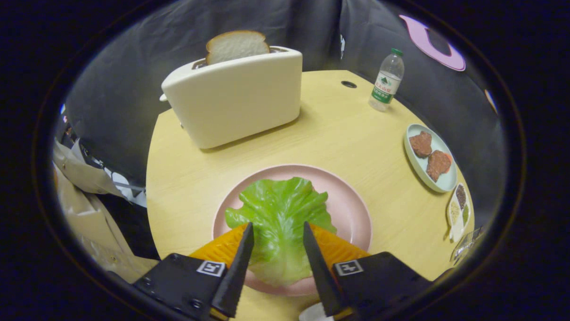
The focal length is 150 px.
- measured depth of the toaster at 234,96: 19.5 centimetres
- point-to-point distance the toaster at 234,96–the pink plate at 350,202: 23.6 centimetres
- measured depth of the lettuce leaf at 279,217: 14.2 centimetres
